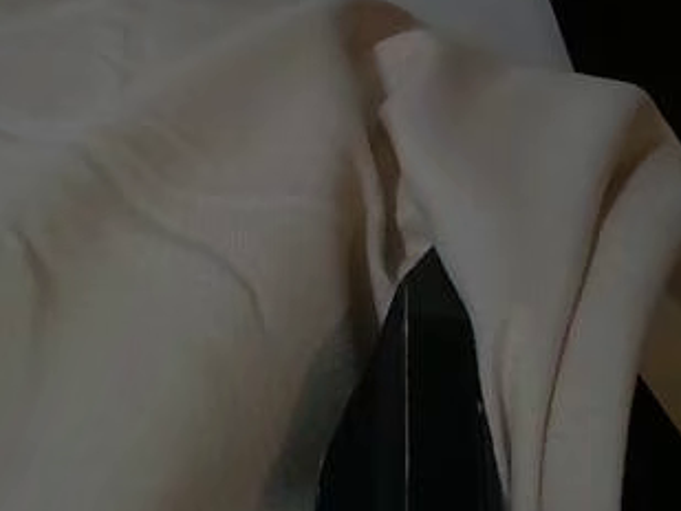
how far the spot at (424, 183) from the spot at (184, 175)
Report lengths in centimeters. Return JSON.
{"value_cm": 3.8}
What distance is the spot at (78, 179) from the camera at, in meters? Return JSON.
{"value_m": 0.126}
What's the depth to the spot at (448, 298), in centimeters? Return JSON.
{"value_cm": 8.6}
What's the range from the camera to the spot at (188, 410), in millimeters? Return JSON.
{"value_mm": 93}
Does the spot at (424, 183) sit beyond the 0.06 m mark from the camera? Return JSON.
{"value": true}
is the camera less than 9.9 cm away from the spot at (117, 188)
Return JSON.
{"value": false}
